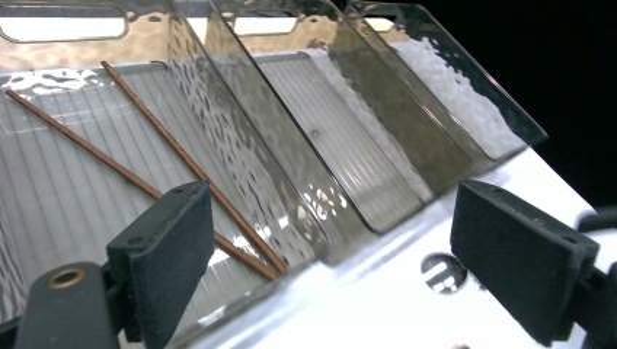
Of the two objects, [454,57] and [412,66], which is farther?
[412,66]

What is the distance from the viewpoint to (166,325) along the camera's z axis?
0.234 feet

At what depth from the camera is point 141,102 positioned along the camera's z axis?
10.91 inches

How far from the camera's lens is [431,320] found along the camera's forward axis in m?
0.274

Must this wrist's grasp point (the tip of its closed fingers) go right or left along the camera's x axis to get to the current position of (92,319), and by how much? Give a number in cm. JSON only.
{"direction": "left", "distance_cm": 4.4}

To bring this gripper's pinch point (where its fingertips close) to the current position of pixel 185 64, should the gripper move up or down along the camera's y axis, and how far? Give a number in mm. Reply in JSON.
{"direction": "up", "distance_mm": 106}

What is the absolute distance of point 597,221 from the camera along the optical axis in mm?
263

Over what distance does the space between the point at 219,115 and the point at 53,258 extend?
14.6 cm

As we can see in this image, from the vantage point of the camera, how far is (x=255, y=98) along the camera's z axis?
269 mm

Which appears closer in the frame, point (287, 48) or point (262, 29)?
point (262, 29)

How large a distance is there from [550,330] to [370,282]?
0.213 metres

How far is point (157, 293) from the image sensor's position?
0.222ft

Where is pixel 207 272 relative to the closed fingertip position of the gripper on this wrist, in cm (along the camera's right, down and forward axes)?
(-8.2, 6.3, 11.3)

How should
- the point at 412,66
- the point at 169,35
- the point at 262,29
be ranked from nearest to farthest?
the point at 169,35
the point at 262,29
the point at 412,66

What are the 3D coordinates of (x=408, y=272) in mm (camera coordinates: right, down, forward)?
(93, 91, 293)

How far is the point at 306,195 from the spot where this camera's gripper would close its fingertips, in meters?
0.140

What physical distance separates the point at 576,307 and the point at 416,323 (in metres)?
0.228

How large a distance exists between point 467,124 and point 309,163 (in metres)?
0.326

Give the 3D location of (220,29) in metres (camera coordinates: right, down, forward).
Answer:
(-0.079, -0.130, 0.281)

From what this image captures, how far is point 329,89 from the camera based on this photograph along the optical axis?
0.401 metres

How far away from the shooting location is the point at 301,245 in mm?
216

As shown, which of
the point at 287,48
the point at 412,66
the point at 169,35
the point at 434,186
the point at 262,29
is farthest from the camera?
the point at 412,66

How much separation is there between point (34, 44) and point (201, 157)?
155mm

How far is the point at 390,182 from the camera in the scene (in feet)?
1.140

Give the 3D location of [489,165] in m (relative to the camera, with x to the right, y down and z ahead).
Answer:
(0.179, -0.010, 0.310)

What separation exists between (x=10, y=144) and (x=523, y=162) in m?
0.597

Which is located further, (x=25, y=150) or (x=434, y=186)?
(x=434, y=186)
